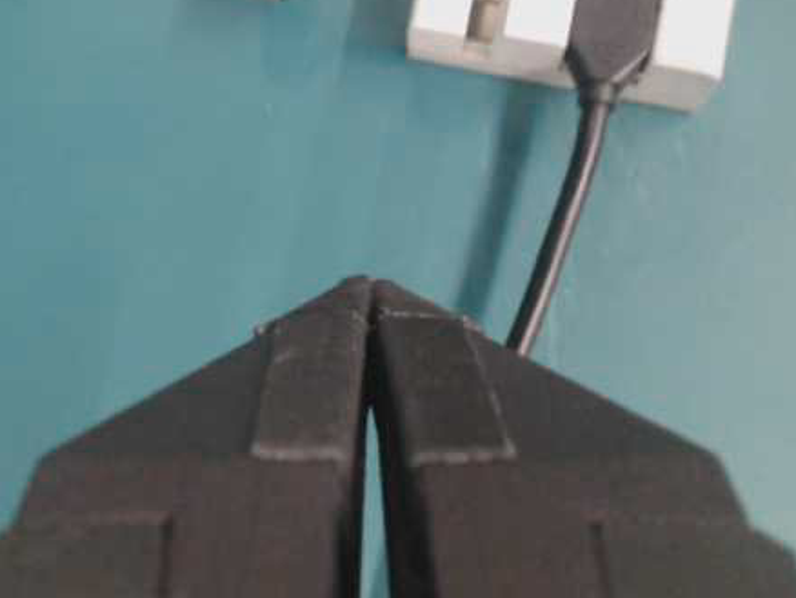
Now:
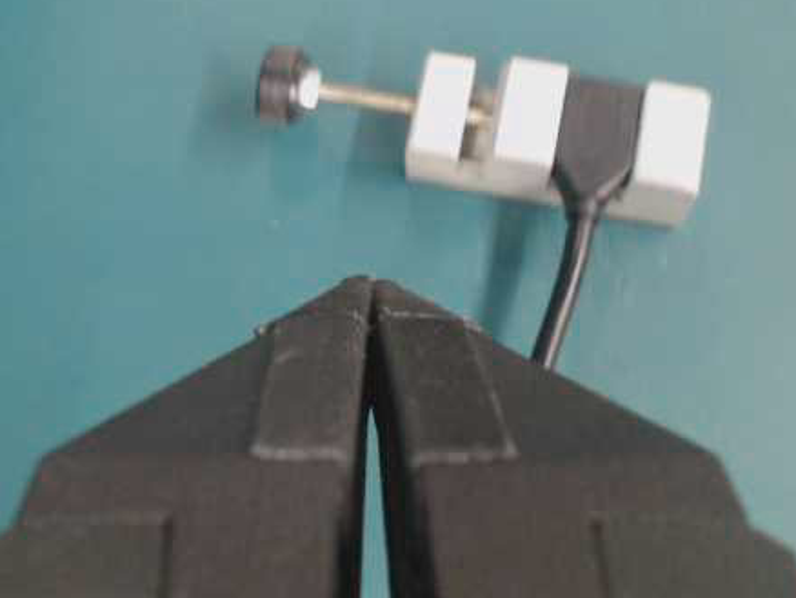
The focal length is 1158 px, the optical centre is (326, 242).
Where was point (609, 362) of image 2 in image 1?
[619, 256]
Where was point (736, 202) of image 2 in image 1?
[760, 85]
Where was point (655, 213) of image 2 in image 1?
[673, 97]
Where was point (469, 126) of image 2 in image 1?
[477, 2]
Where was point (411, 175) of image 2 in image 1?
[414, 54]
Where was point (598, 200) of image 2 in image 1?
[614, 85]
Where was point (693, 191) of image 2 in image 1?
[715, 75]
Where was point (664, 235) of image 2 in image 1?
[682, 119]
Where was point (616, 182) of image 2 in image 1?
[634, 66]
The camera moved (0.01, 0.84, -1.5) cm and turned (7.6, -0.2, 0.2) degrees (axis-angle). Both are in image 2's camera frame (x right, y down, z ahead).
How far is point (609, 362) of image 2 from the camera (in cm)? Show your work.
Match in image 1: (619, 256)
Lens distortion: small
With the camera's turn undone = (619, 256) rotated by (-7.6, 0.2, -0.2) degrees = (627, 410)
Parallax in y = 410 − 362 = 48 px
Pixels from centre = 410 − 242 = 168 px
Depth = (focal length × move down − pixels from centre × move ahead) / parallax = (1158 × 0.84 − 168 × (-1.5)) / 48 = (972.72 − (-252)) / 48 = 1224.72 / 48 = 25.5 cm
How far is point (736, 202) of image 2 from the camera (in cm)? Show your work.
Match in image 1: (760, 85)
Lens distortion: small
With the camera's turn undone = (760, 85) rotated by (-7.6, 0.2, -0.2) degrees = (760, 238)
Parallax in y = 238 − 202 = 36 px
Pixels from centre = 238 − 242 = -4 px
Depth = (focal length × move down − pixels from centre × move ahead) / parallax = (1158 × 0.84 − (-4) × (-1.5)) / 36 = (972.72 − 6) / 36 = 966.72 / 36 = 26.9 cm
